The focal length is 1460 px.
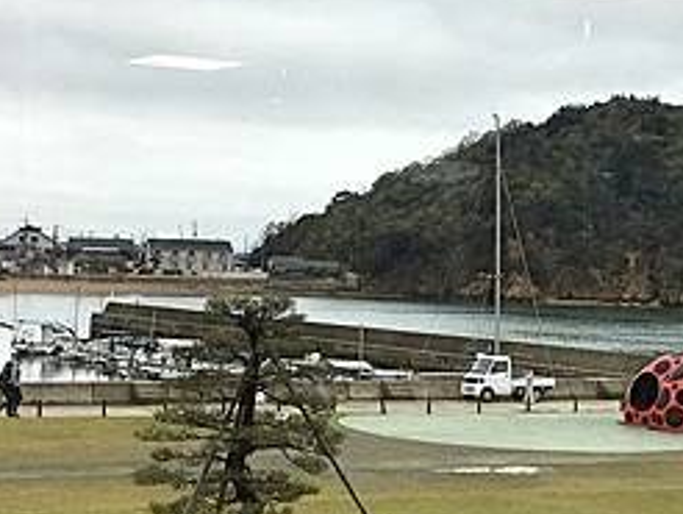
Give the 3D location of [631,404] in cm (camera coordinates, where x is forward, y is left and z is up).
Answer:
(3442, -691, -351)

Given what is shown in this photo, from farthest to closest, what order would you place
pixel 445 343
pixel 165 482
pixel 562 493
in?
pixel 445 343 → pixel 562 493 → pixel 165 482

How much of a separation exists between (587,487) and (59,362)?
177 ft

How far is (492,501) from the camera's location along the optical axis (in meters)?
20.7

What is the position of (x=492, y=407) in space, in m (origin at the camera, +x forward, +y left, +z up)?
(38.63, -4.03, -4.00)

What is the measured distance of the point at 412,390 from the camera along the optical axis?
1607 inches

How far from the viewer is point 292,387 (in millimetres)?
15314

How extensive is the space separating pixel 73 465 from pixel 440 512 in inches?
290

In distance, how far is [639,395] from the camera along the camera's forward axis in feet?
112

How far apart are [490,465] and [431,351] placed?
43188 mm

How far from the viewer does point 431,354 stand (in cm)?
6786

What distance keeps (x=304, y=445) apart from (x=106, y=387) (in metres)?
22.1

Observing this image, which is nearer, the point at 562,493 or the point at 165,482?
the point at 165,482

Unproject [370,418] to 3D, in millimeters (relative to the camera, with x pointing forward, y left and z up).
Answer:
(33971, -683, -3767)

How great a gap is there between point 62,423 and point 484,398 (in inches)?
539

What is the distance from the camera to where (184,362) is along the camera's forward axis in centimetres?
1629

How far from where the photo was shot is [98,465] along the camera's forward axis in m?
24.2

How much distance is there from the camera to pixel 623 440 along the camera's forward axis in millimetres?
30743

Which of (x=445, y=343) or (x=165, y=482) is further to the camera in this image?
(x=445, y=343)

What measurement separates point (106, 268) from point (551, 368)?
3126cm

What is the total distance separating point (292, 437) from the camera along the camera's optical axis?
50.2 ft

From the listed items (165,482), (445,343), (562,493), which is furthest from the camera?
(445,343)
